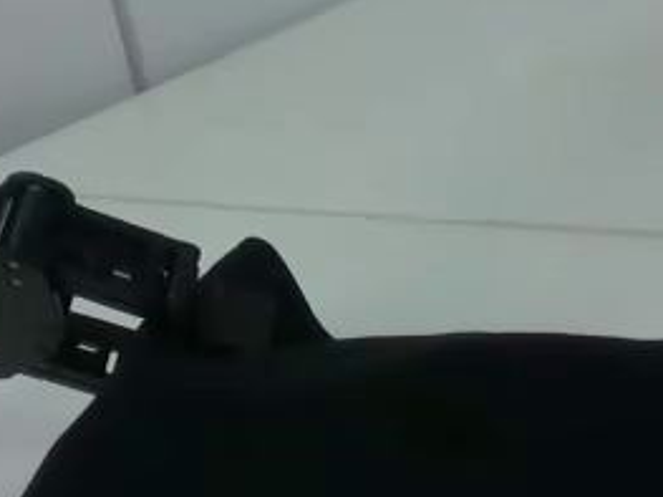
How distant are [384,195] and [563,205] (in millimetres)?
94

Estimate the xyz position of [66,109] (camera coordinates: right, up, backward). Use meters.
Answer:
(-0.180, 0.094, -1.027)

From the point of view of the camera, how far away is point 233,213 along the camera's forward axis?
2.320 feet

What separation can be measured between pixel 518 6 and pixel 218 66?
0.21m

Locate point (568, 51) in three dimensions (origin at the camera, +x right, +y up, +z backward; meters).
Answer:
(0.131, 0.109, -0.855)

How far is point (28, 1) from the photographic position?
3.269 ft

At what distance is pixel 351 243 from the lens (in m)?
0.63

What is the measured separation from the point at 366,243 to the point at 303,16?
1.798 feet

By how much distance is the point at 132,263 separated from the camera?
416 mm

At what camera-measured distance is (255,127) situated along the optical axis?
2.830 ft

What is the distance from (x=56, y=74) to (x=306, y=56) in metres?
0.17

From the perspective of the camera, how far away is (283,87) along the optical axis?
94.5 centimetres

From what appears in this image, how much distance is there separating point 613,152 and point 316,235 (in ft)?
0.43

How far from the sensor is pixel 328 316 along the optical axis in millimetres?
555

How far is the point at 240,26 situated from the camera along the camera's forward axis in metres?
1.11

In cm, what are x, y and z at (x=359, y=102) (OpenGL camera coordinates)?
(1.6, 8.3, -86.2)

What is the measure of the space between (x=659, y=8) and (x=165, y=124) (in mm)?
298

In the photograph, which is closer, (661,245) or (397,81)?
(661,245)

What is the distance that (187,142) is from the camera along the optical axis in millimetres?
867
